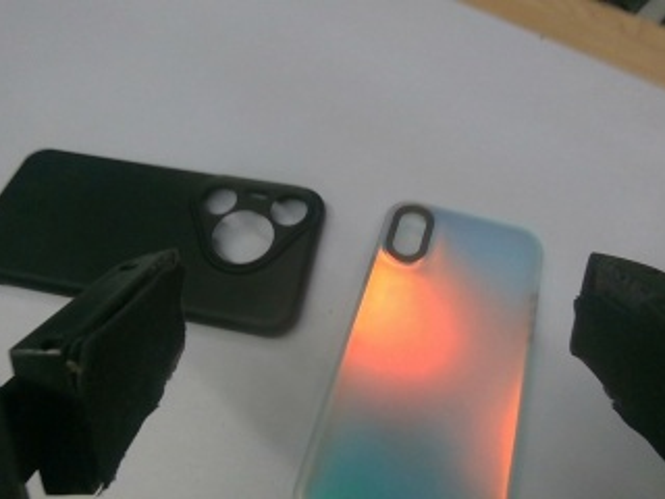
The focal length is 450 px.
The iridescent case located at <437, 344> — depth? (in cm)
About 19.5 centimetres.
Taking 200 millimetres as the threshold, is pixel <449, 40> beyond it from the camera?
yes
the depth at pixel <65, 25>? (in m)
0.311 metres from the camera.
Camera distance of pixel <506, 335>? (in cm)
Roughly 19.6 centimetres from the viewpoint.
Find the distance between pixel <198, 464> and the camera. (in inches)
Approximately 6.8 inches.
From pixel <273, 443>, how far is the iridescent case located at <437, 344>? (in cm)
Roughly 7.9 centimetres.
